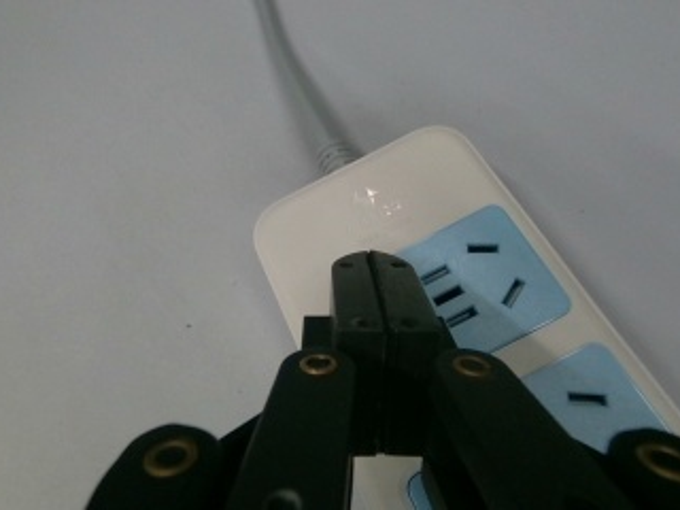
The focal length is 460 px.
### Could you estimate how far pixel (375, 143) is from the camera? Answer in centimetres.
17.4

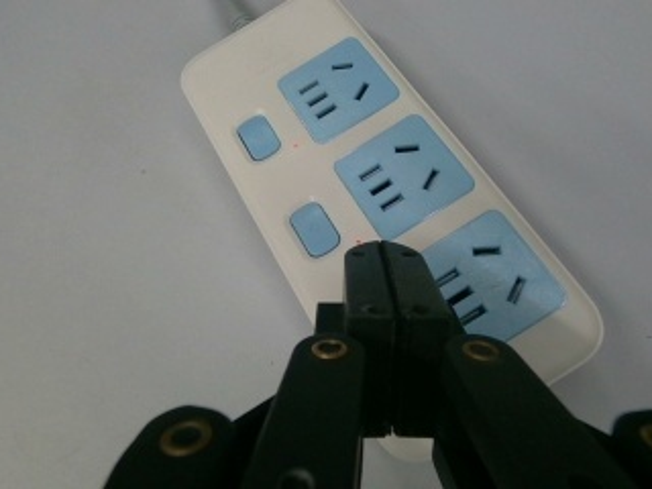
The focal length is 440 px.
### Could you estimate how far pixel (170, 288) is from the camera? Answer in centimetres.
17.7

